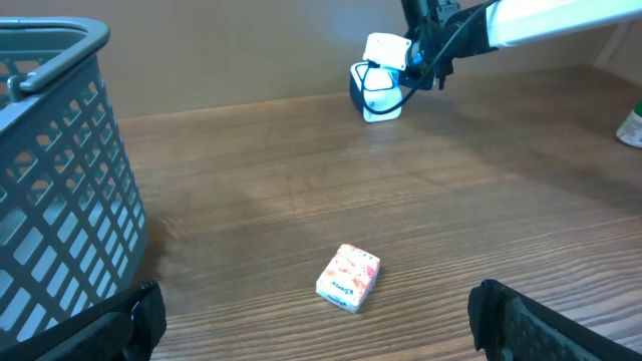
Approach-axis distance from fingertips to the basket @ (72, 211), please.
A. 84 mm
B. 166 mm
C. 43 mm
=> B. 166 mm
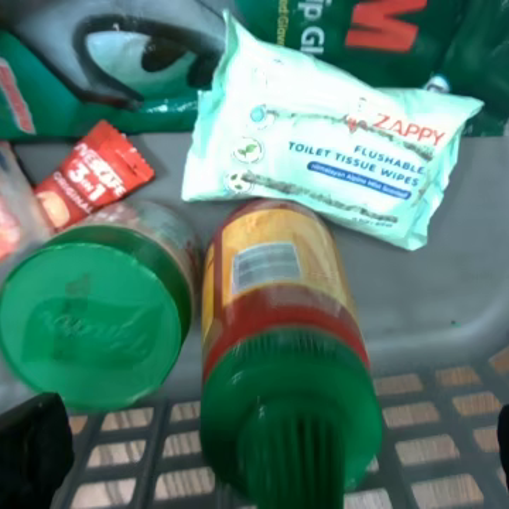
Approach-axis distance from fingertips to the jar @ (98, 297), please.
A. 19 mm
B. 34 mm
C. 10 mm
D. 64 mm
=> D. 64 mm
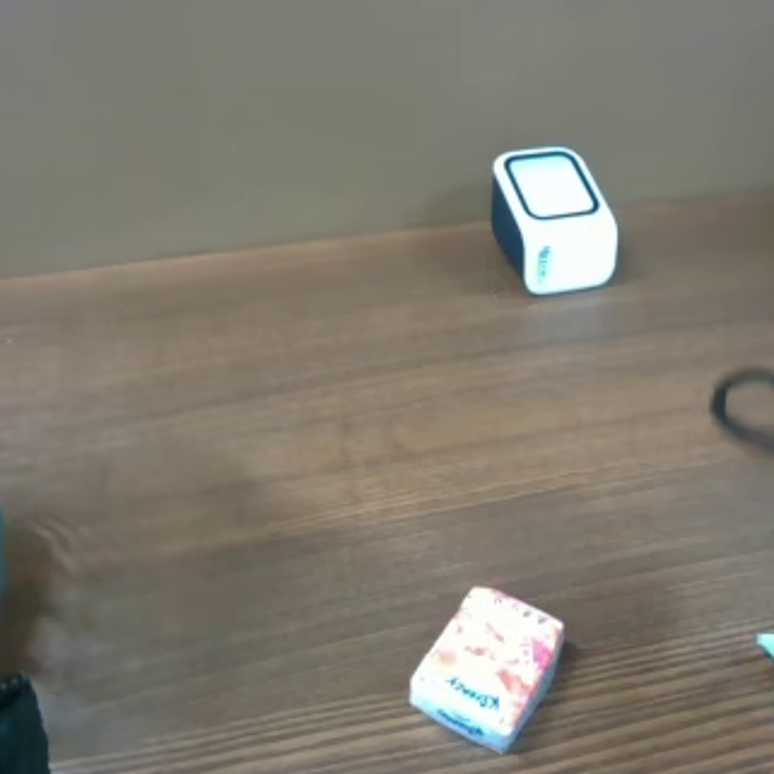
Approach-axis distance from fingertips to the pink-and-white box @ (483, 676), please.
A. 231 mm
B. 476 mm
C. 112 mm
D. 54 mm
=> A. 231 mm
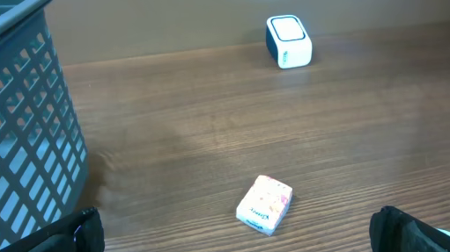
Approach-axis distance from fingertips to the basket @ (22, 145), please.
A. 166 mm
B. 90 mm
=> A. 166 mm
